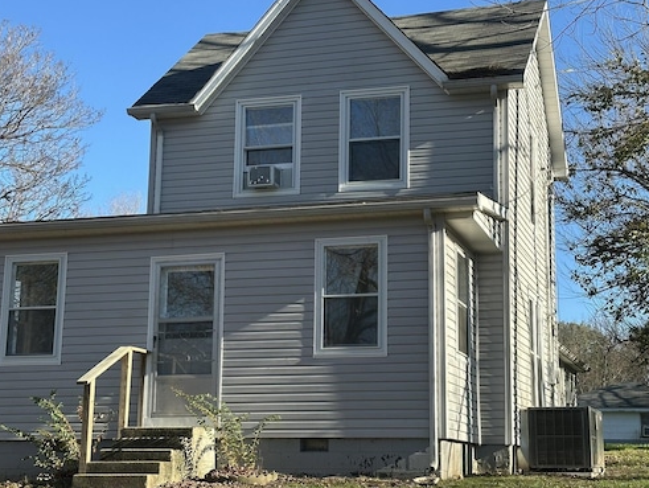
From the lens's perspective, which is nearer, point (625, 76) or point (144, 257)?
point (144, 257)

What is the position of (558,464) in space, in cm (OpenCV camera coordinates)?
(348, 329, 1528)

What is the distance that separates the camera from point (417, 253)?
43.6 feet

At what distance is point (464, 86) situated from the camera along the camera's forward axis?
1535 cm

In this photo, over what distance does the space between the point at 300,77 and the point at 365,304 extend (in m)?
4.58

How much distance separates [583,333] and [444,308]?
44484 millimetres

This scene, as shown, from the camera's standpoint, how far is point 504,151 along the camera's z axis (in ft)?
51.1

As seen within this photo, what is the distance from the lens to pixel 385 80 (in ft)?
52.5

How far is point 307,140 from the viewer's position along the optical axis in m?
16.1

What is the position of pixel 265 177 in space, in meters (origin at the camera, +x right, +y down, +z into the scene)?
(-0.93, -1.03, 15.98)

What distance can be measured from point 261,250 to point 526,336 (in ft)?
18.2

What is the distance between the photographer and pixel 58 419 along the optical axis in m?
13.1

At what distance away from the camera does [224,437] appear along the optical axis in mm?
13012

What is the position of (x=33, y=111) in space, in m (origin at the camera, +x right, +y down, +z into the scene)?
(-6.39, -2.91, 22.55)

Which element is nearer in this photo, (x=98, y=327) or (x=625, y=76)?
(x=98, y=327)

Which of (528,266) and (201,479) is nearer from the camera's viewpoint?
(201,479)

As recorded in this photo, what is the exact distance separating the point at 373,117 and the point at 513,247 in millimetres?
2973

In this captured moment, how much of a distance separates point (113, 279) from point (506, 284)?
5.75 metres

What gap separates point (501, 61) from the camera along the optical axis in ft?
51.5

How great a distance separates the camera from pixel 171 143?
55.3 feet

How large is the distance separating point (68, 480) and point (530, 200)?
382 inches
